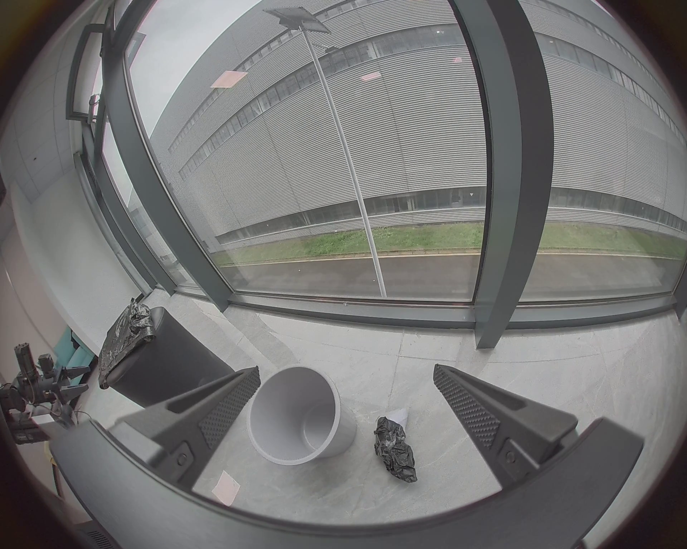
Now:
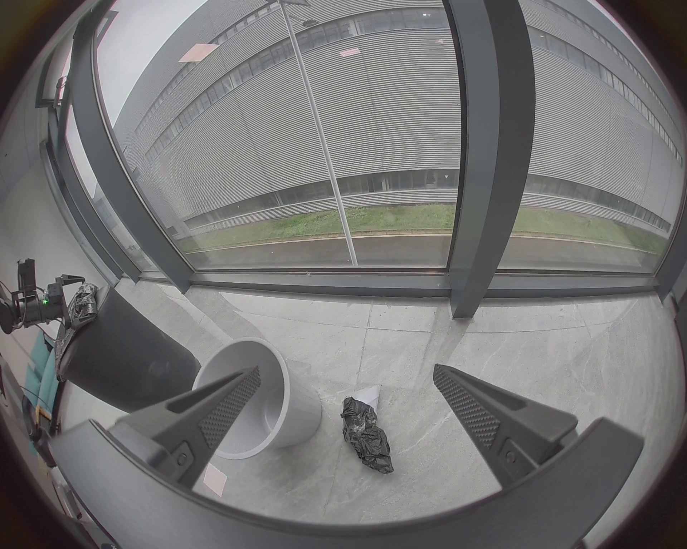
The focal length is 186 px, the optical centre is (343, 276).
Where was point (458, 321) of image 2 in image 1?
[481, 352]
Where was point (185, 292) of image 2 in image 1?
[223, 310]
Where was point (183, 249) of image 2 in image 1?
[223, 271]
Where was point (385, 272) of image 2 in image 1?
[416, 304]
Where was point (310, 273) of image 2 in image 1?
[346, 302]
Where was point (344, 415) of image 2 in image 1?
[377, 432]
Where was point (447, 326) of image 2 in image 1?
[470, 355]
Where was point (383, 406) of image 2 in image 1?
[411, 426]
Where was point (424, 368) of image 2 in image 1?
hidden
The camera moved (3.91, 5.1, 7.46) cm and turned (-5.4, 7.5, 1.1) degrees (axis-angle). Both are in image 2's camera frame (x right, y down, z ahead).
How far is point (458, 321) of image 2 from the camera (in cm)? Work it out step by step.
Same point in image 1: (481, 352)
Lens distortion: too large to triangulate
Estimated depth ≈ 50.0 cm
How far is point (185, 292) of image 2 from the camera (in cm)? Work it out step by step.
Same point in image 1: (223, 310)
Lens distortion: too large to triangulate
Estimated depth ≈ 94.0 cm
